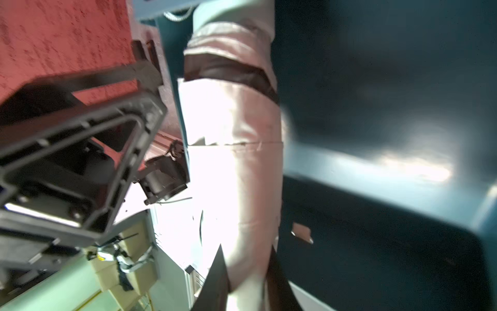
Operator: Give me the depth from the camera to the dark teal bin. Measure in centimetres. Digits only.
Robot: 11.7
